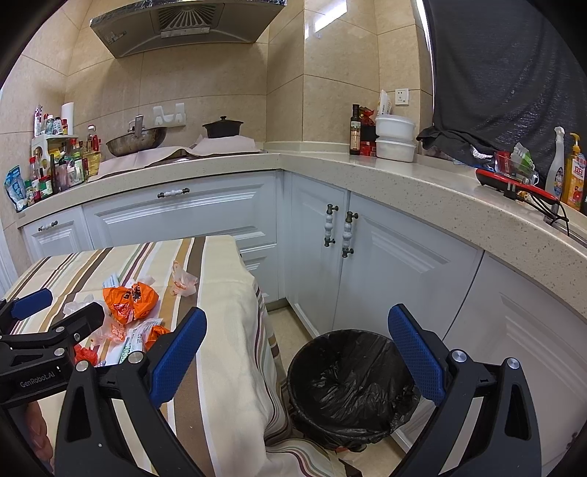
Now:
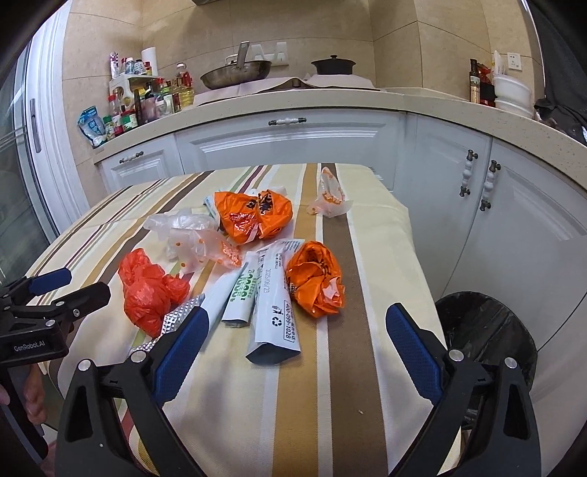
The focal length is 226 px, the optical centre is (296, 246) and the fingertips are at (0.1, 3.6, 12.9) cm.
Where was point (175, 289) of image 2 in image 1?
[89, 358]
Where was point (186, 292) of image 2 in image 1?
[96, 359]
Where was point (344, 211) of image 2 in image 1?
[193, 292]
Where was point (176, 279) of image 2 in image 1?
[89, 350]
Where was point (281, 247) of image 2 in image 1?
[143, 328]
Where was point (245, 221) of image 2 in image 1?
[124, 308]
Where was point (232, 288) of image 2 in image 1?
[120, 356]
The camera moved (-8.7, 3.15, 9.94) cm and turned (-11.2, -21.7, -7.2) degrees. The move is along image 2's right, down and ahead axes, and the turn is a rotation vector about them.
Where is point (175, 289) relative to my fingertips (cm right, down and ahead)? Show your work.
Same point in image 1: (89, 358)
Lens distortion: too large to triangulate
Depth ≈ 16.6 cm
Right of the camera ≈ -10.0 cm
Down from the camera ≈ 3.5 cm
Offset = (right, down, depth) - fingertips = (-10.0, 3.5, 16.6) - (0.1, 3.6, 12.9) = (-10.1, -0.1, 3.7) cm
Is that point where the fingertips would close? no
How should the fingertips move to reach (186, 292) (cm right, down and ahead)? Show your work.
Same point in image 1: (96, 359)
Lens distortion: too large to triangulate
Depth ≈ 17.2 cm
Right of the camera ≈ -9.3 cm
Down from the camera ≈ 3.9 cm
Offset = (right, down, depth) - fingertips = (-9.3, 3.9, 17.2) - (0.1, 3.6, 12.9) = (-9.4, 0.3, 4.3) cm
Is that point where the fingertips would close? no
